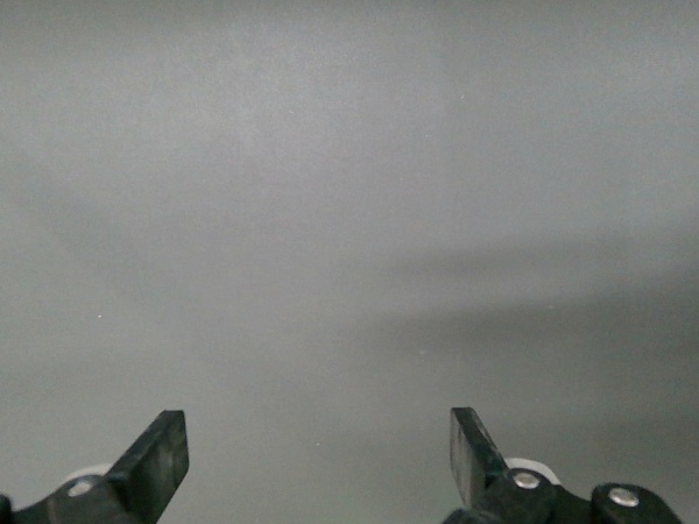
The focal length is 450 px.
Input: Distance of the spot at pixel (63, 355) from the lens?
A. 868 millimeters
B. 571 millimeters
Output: B. 571 millimeters
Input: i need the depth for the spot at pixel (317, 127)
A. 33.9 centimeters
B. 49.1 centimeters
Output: B. 49.1 centimeters
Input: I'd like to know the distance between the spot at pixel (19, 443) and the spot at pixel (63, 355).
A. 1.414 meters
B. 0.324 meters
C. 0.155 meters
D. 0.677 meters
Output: C. 0.155 meters
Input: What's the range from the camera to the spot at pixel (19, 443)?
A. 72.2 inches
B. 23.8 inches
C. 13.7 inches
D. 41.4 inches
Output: B. 23.8 inches
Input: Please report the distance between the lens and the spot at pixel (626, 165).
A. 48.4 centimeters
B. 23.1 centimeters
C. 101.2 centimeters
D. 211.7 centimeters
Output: A. 48.4 centimeters
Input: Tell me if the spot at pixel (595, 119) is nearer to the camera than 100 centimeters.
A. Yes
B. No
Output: A. Yes
